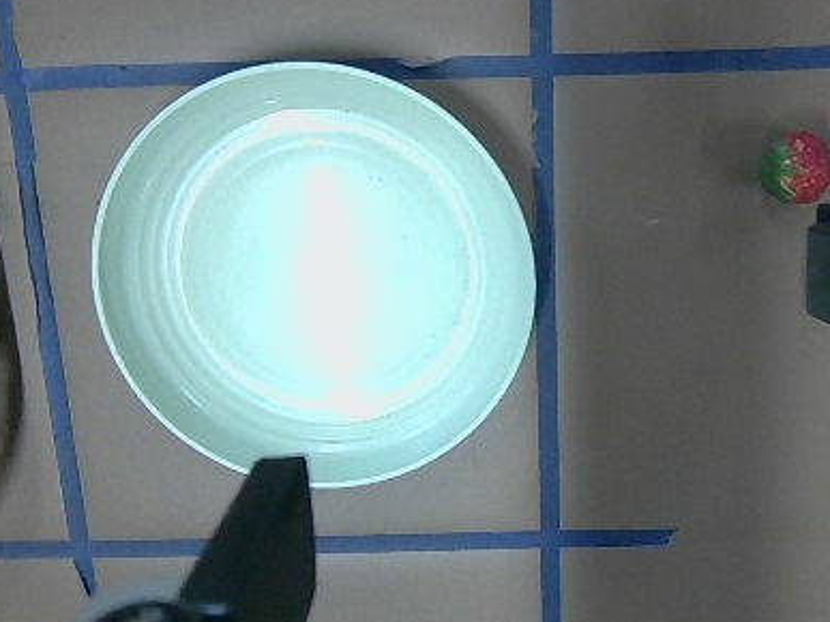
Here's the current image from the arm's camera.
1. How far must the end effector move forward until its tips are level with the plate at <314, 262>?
0.300 m
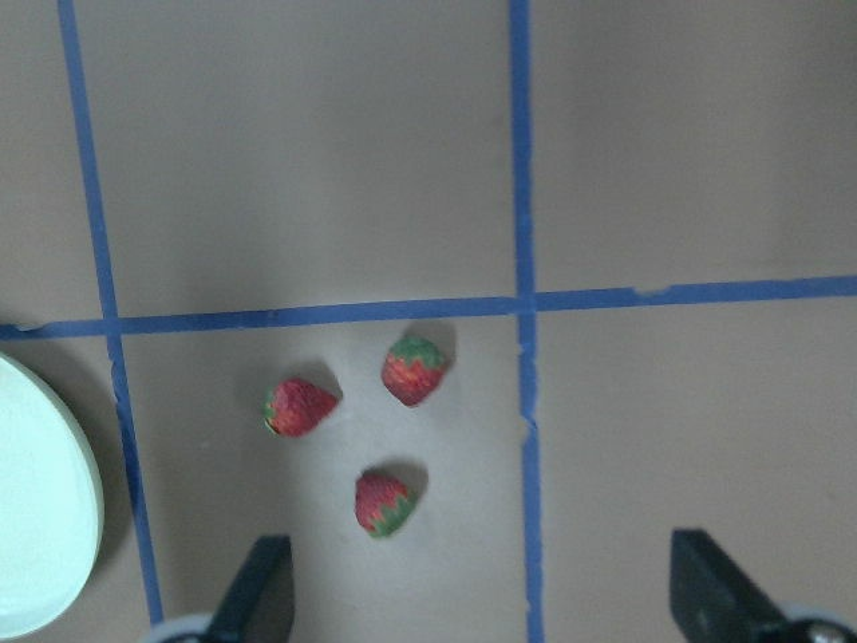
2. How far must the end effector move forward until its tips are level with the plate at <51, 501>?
0.211 m
